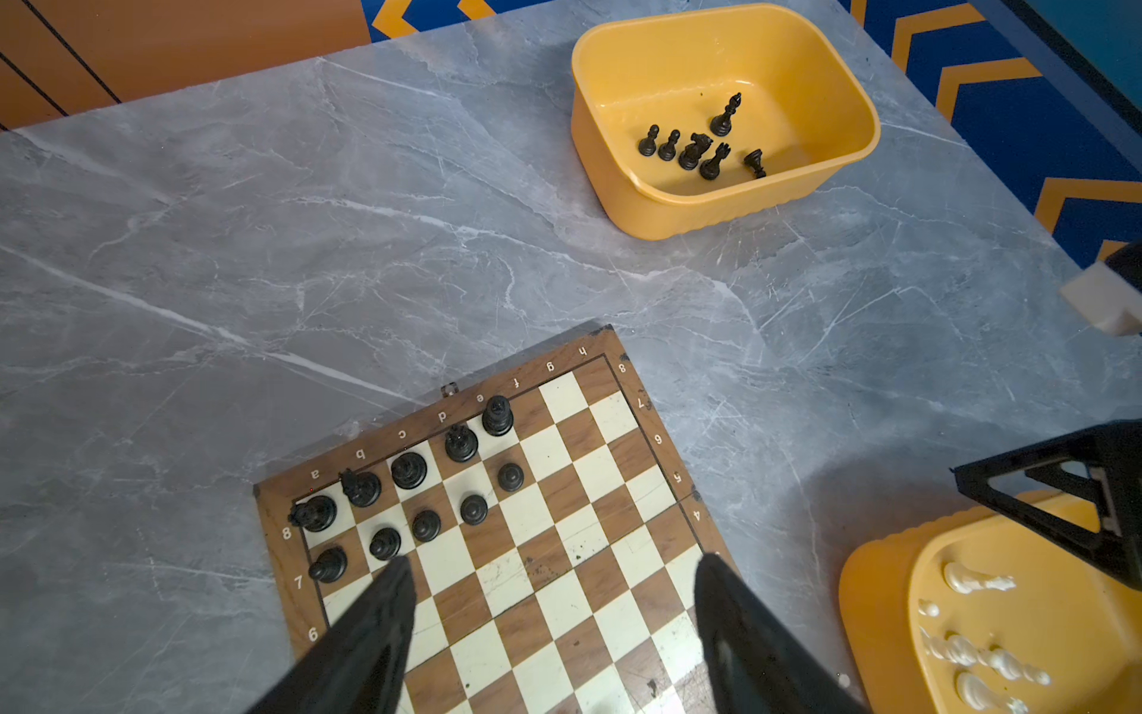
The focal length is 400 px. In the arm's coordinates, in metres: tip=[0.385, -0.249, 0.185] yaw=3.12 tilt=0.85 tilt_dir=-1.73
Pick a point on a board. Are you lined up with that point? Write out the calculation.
Board: pixel (557, 623)
Going straight down, the gripper lands at: (514, 542)
Error right in the picture ≈ 0.025 m
Error up in the picture ≈ -0.039 m
Picture right, in the arm's axes = (cos(yaw), sin(yaw)) = (cos(3.12), sin(3.12)) = (-1.000, 0.022)
Picture up, in the arm's axes = (-sin(yaw), cos(yaw)) = (-0.022, -1.000)
Move = error right * picture right + error up * picture up = 0.025 * (-1.000, 0.022) + (-0.039) * (-0.022, -1.000) = (-0.024, 0.040) m
New position = tip + move = (0.385, -0.249) + (-0.024, 0.040) = (0.361, -0.209) m
Length of the move = sqrt((-0.024)^2 + 0.040^2) = 0.047 m
Lined up (within 0.02 m)? 0.047 >= 0.02, so no
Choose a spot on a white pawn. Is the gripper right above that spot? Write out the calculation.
White pawn: pixel (965, 581)
Going straight down, the gripper lands at: (514, 542)
Error right in the picture ≈ 0.319 m
Error up in the picture ≈ -0.029 m
Picture right, in the arm's axes = (cos(yaw), sin(yaw)) = (cos(3.12), sin(3.12)) = (-1.000, 0.022)
Picture up, in the arm's axes = (-sin(yaw), cos(yaw)) = (-0.022, -1.000)
Move = error right * picture right + error up * picture up = 0.319 * (-1.000, 0.022) + (-0.029) * (-0.022, -1.000) = (-0.318, 0.036) m
New position = tip + move = (0.385, -0.249) + (-0.318, 0.036) = (0.067, -0.213) m
Length of the move = sqrt((-0.318)^2 + 0.036^2) = 0.320 m
Lined up (within 0.02 m)? 0.320 >= 0.02, so no
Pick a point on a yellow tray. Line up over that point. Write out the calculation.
Yellow tray: pixel (1032, 628)
Going straight down, the gripper lands at: (514, 542)
Error right in the picture ≈ 0.364 m
Error up in the picture ≈ -0.057 m
Picture right, in the arm's axes = (cos(yaw), sin(yaw)) = (cos(3.12), sin(3.12)) = (-1.000, 0.022)
Picture up, in the arm's axes = (-sin(yaw), cos(yaw)) = (-0.022, -1.000)
Move = error right * picture right + error up * picture up = 0.364 * (-1.000, 0.022) + (-0.057) * (-0.022, -1.000) = (-0.363, 0.065) m
New position = tip + move = (0.385, -0.249) + (-0.363, 0.065) = (0.022, -0.184) m
Length of the move = sqrt((-0.363)^2 + 0.065^2) = 0.369 m
Lined up before moving (within 0.02 m)? 0.369 >= 0.02, so no
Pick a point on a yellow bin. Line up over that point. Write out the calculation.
Yellow bin: pixel (660, 70)
Going straight down, the gripper lands at: (514, 542)
Error right in the picture ≈ 0.120 m
Error up in the picture ≈ 0.366 m
Picture right, in the arm's axes = (cos(yaw), sin(yaw)) = (cos(3.12), sin(3.12)) = (-1.000, 0.022)
Picture up, in the arm's axes = (-sin(yaw), cos(yaw)) = (-0.022, -1.000)
Move = error right * picture right + error up * picture up = 0.120 * (-1.000, 0.022) + 0.366 * (-0.022, -1.000) = (-0.128, -0.363) m
New position = tip + move = (0.385, -0.249) + (-0.128, -0.363) = (0.257, -0.612) m
Length of the move = sqrt((-0.128)^2 + (-0.363)^2) = 0.385 m
Lined up before moving (within 0.02 m)? 0.385 >= 0.02, so no
